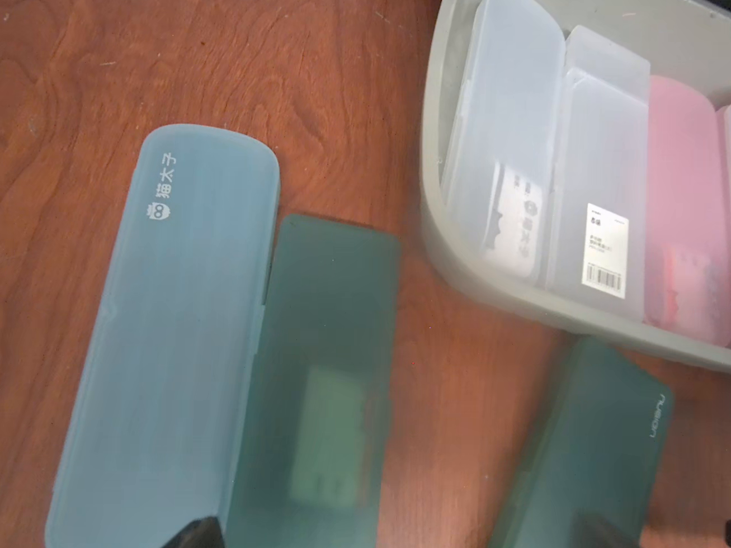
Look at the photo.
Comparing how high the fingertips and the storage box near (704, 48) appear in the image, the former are lower.
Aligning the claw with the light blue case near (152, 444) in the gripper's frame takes 12cm left and 4cm down.
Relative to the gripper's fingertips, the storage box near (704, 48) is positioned 25cm right, 13cm up and 30cm forward.
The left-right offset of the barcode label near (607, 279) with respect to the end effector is 13cm right.
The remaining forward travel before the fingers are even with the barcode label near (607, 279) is 16cm.
